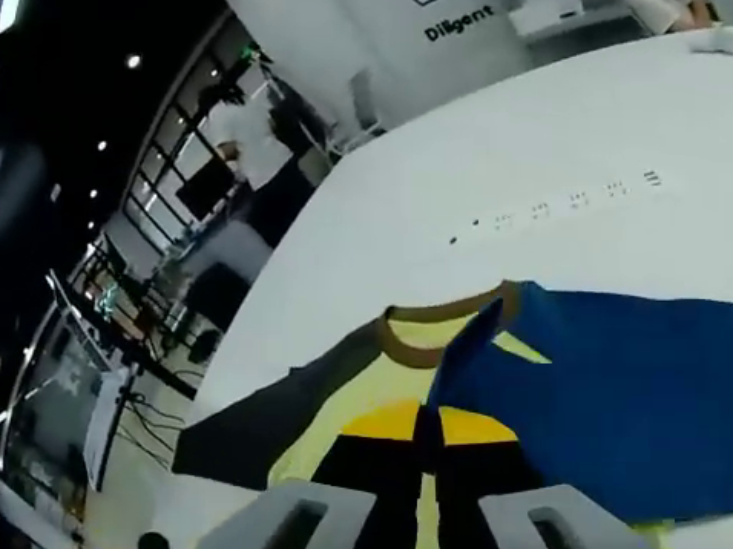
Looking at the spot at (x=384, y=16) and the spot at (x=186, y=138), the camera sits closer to the spot at (x=384, y=16).
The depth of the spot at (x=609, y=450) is twelve centimetres.
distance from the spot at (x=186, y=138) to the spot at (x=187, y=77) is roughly eighty-seven centimetres
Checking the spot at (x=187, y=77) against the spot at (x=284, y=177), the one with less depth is the spot at (x=284, y=177).
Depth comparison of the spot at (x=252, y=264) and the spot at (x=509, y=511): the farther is the spot at (x=252, y=264).
